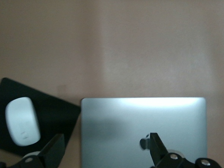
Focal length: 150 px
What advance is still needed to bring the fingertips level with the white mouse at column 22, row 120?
15.9 centimeters.
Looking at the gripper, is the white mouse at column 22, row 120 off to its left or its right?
Left.
